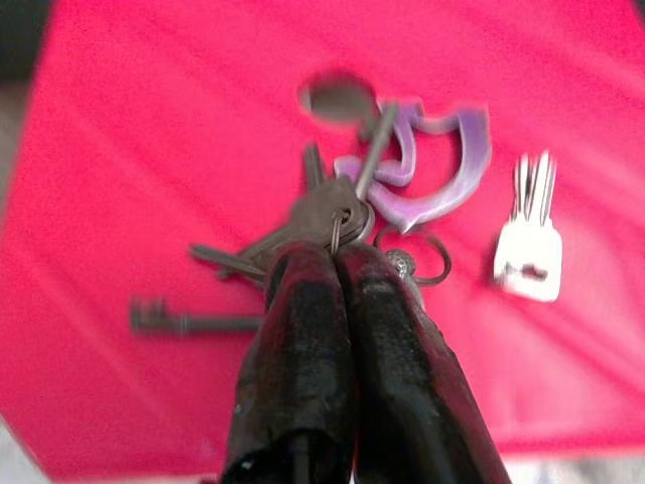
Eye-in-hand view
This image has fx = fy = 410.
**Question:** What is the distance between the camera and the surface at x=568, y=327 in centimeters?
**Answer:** 11.7 centimetres

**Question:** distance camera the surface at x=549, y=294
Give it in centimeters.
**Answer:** 11.9 centimetres

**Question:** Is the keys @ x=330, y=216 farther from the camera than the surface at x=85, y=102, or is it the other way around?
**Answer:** the surface at x=85, y=102

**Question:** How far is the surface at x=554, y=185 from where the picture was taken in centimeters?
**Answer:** 13.1 centimetres

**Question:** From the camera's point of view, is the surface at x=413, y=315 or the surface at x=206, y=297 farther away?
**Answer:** the surface at x=206, y=297

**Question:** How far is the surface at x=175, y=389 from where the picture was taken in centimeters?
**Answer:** 12.1 centimetres

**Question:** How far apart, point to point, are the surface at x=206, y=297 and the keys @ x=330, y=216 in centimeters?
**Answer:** 4.7 centimetres

